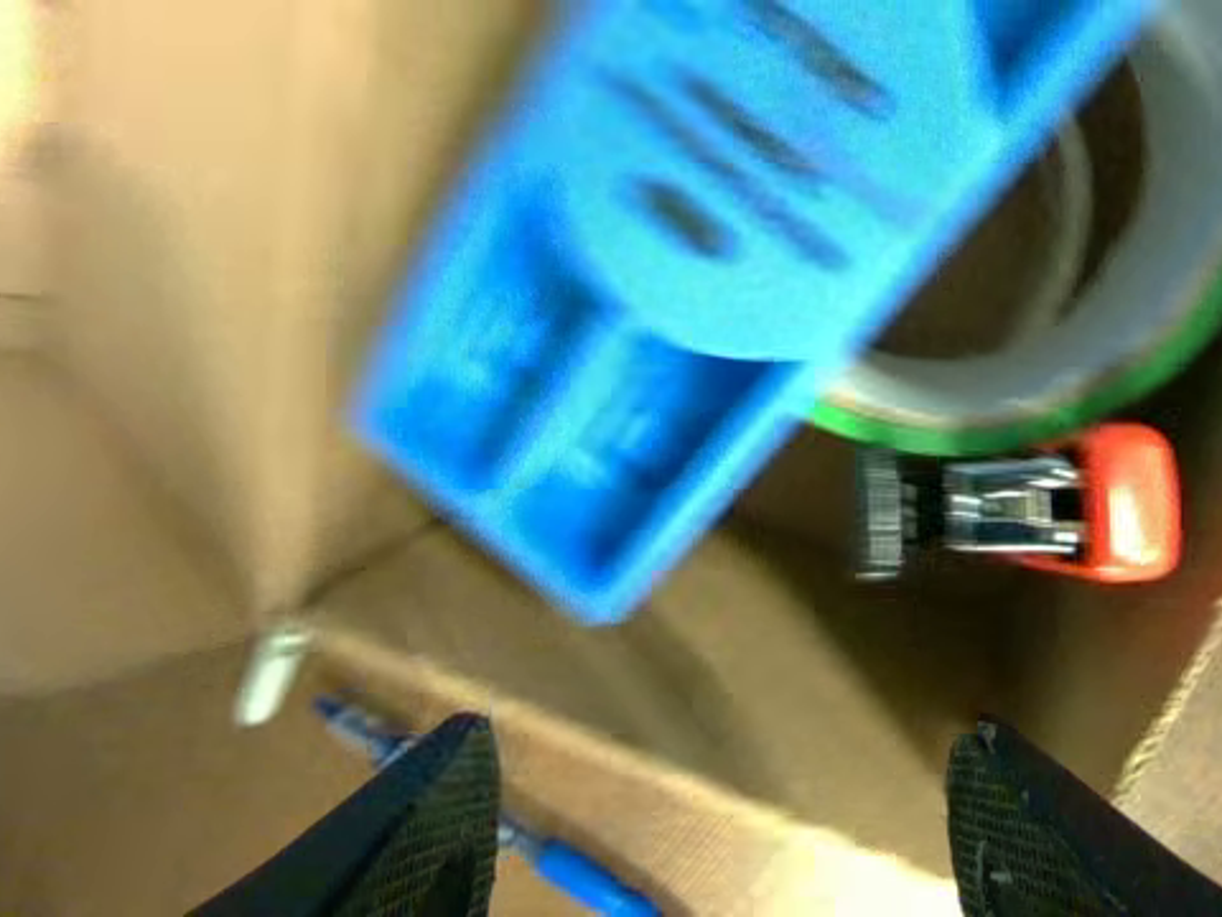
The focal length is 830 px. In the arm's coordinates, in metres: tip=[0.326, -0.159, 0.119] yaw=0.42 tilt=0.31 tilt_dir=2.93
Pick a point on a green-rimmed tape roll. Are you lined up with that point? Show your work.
Green-rimmed tape roll: at (1141, 332)
Going straight down, the gripper lands at: (855, 466)
Gap right in the image: about 0.049 m
Gap up in the image: about 0.045 m
Image right, in the arm's axes = (cos(yaw), sin(yaw)) = (cos(0.42), sin(0.42)) = (0.913, 0.408)
Image up, in the arm's axes = (-sin(yaw), cos(yaw)) = (-0.408, 0.913)
Move = gap right * image right + gap up * image up = 0.049 * (0.913, 0.408) + 0.045 * (-0.408, 0.913) = (0.026, 0.061) m
Goal = tip + move = (0.326, -0.159) + (0.026, 0.061) = (0.352, -0.098) m
Length of the move = sqrt(0.026^2 + 0.061^2) = 0.066 m
Lined up (within 0.02 m)? 0.066 >= 0.02, so no
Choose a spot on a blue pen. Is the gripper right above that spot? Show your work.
Blue pen: at (556, 877)
Going straight down, the gripper lands at: (855, 466)
Gap right in the image: about -0.087 m
Gap up in the image: about -0.140 m
Image right, in the arm's axes = (cos(yaw), sin(yaw)) = (cos(0.42), sin(0.42)) = (0.913, 0.408)
Image up, in the arm's axes = (-sin(yaw), cos(yaw)) = (-0.408, 0.913)
Move = gap right * image right + gap up * image up = -0.087 * (0.913, 0.408) + (-0.140) * (-0.408, 0.913) = (-0.022, -0.163) m
Goal = tip + move = (0.326, -0.159) + (-0.022, -0.163) = (0.304, -0.322) m
Length of the move = sqrt((-0.022)^2 + (-0.163)^2) = 0.164 m
Lined up (within 0.02 m)? 0.164 >= 0.02, so no
